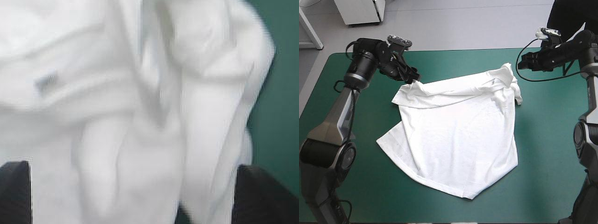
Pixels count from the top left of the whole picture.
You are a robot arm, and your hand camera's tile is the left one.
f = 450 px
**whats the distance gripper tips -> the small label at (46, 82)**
190 mm.

